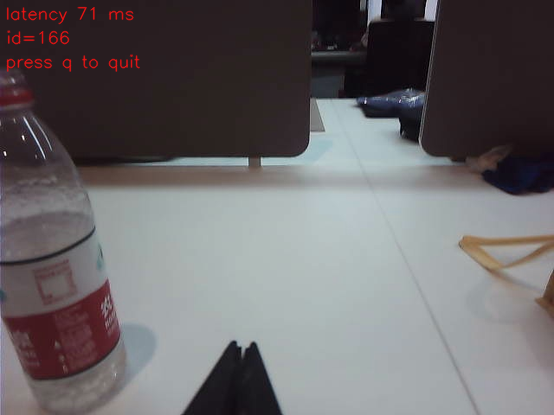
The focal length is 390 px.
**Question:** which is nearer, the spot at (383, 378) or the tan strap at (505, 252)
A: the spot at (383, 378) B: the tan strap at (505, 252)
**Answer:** A

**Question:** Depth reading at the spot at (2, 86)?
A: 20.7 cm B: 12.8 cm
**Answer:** A

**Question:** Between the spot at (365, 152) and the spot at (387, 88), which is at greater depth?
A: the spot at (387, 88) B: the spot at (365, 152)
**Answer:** A

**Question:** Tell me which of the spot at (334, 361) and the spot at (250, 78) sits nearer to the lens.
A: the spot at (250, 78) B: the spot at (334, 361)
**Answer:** B

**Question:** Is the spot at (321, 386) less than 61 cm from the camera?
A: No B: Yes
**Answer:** B

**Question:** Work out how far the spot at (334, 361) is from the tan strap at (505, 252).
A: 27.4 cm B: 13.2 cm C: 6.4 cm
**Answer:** A

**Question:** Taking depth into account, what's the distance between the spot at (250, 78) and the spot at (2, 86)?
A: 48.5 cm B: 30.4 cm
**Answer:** A

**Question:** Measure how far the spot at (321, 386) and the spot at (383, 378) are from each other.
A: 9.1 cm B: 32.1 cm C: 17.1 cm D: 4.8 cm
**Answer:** D

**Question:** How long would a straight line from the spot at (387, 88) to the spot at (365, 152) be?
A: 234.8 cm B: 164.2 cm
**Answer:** A

